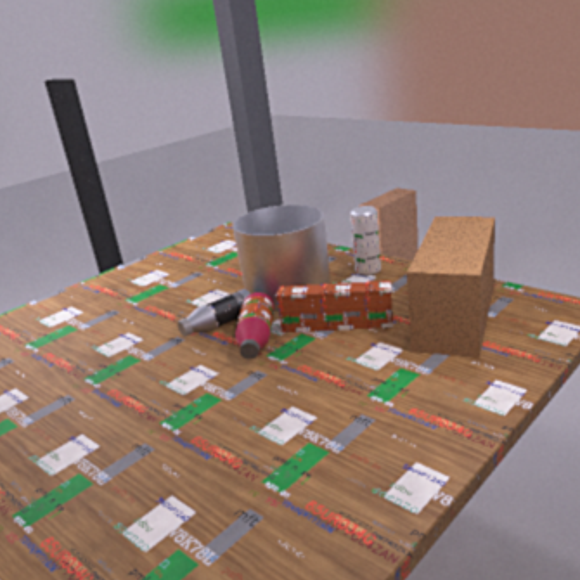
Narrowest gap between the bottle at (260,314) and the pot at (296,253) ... 0.027 meters
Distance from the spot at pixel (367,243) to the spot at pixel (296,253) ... 0.181 meters
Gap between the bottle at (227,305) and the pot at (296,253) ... 0.016 meters
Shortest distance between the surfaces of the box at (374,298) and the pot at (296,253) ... 0.045 meters
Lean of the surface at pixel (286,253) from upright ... 0 degrees
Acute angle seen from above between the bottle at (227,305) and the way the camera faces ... 56 degrees
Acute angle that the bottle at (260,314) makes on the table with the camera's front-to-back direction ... 6 degrees
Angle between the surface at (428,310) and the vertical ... 0 degrees
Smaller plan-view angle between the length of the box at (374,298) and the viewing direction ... 79 degrees
